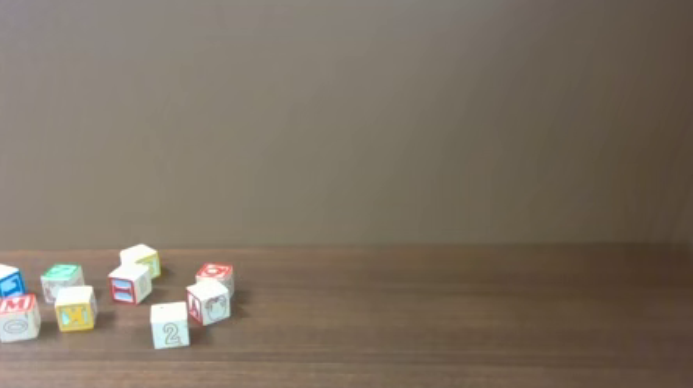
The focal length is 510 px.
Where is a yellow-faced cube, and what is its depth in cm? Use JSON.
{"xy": [77, 296], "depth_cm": 46.2}
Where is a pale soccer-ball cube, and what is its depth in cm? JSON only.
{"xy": [170, 328], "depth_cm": 43.2}
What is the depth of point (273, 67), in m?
0.550
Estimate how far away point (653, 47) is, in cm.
55.1
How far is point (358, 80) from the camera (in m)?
0.558
